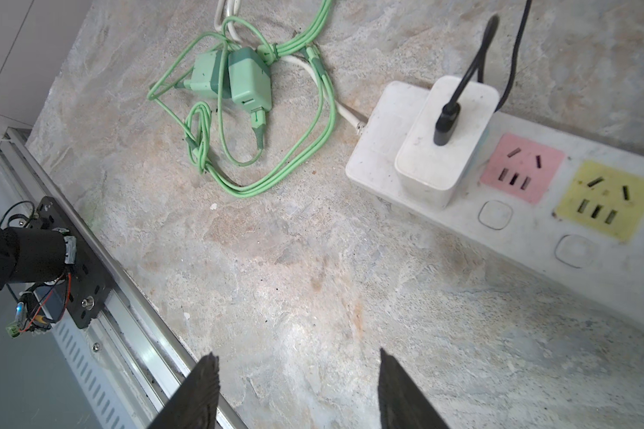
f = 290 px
If a bug swapped left and right in a detector, which object would it wrongly call the left one, the white charger plug or the white power strip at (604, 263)?
the white power strip
If the white power strip rolls and bumps the white charger plug, does the white charger plug get pushed left or right as the camera sees it?
left
Would turning the camera right reduce the error in centring the free pink socket?
yes
Suppose a check flags an error unless the free pink socket sits right of the gripper from the camera's view. Would the check pass?
yes
Would a line sliding down from the top of the photo reach the white charger plug before the white power strip?
yes
